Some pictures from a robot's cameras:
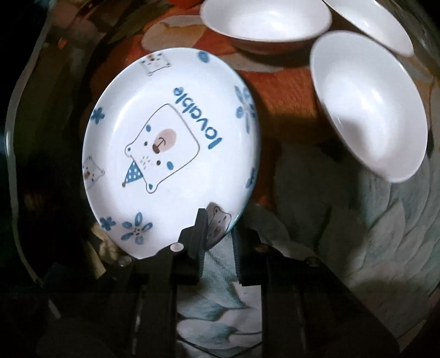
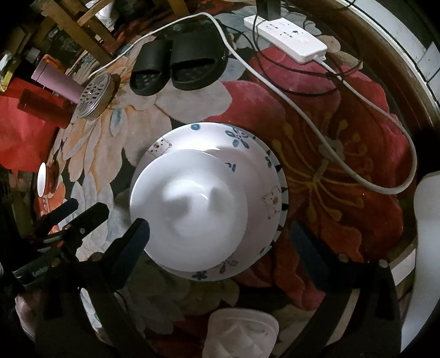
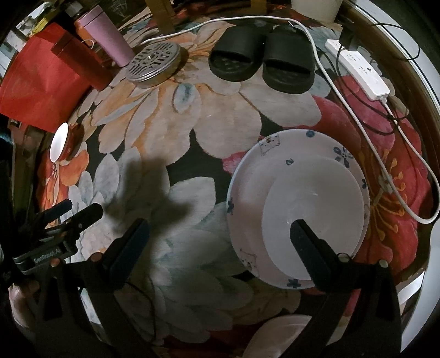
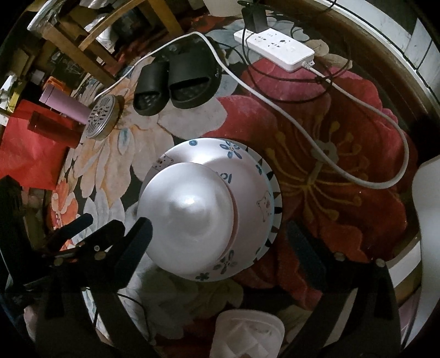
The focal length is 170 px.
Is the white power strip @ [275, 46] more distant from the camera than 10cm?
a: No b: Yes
b
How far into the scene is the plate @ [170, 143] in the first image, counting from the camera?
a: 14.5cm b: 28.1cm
a
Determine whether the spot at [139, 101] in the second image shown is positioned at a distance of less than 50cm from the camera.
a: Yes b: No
a
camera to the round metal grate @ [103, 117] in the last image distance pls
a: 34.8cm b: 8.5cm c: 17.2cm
a
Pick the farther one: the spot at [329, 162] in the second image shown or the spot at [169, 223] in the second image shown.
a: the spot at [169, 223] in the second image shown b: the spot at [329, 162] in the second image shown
b
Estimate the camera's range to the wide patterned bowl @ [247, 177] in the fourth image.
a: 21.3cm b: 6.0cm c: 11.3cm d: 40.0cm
a
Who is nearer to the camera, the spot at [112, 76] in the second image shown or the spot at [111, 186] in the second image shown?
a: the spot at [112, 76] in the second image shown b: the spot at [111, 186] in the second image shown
b
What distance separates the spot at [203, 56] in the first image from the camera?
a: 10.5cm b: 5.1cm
a
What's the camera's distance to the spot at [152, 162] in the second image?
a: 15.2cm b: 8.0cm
a
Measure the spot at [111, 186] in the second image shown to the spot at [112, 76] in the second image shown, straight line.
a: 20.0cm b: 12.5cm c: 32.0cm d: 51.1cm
c
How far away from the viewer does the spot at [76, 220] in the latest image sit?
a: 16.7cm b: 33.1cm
a
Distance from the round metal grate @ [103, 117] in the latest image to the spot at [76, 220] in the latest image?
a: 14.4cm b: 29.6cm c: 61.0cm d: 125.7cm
b
